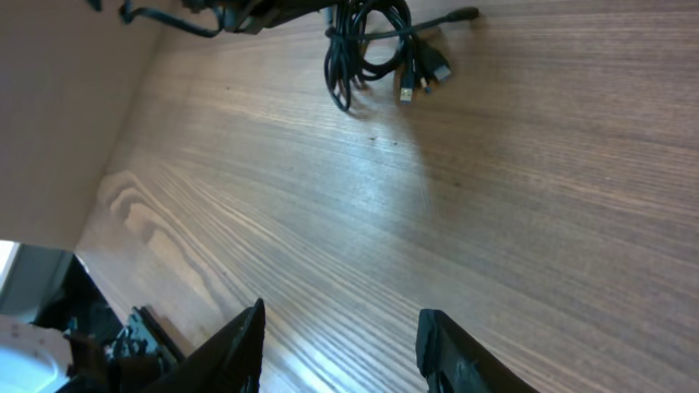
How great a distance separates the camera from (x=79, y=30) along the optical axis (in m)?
0.724

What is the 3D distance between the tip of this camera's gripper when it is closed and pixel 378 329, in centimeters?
25.5

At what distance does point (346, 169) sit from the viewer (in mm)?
400

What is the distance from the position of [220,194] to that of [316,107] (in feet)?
0.667

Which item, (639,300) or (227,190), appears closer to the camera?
(639,300)

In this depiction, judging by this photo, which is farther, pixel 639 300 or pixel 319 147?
pixel 319 147

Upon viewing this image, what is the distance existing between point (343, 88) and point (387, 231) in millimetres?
179

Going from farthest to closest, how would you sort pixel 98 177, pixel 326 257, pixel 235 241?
pixel 98 177 → pixel 235 241 → pixel 326 257

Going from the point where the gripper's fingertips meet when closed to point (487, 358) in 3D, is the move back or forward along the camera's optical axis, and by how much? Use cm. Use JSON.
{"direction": "back", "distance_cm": 2.9}

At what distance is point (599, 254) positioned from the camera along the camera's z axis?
9.74 inches

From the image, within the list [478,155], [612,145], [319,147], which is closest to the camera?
[612,145]

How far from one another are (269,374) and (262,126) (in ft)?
1.065

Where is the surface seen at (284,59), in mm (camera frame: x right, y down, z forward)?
(-90, -200, 519)

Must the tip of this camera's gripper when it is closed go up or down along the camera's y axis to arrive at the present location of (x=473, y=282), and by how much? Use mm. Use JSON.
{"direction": "down", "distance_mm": 37}

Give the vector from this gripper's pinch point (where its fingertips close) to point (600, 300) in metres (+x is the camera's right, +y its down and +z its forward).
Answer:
(0.175, 0.038, 0.146)

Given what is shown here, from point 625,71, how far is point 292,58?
0.392m

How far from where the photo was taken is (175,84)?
718 millimetres

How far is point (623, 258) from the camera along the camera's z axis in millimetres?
239

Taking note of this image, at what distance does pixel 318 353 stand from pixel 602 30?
386 mm

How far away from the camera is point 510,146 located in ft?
0.987

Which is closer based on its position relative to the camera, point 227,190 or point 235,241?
point 235,241

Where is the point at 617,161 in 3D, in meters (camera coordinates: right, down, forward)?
(0.197, -0.025, 0.254)

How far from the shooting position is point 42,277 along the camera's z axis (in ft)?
6.074

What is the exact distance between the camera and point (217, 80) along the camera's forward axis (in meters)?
0.620

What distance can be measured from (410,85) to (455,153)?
92 mm

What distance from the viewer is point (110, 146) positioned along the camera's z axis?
32.41 inches

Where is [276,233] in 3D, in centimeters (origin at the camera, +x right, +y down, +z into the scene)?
(-8.6, 4.7, 44.1)
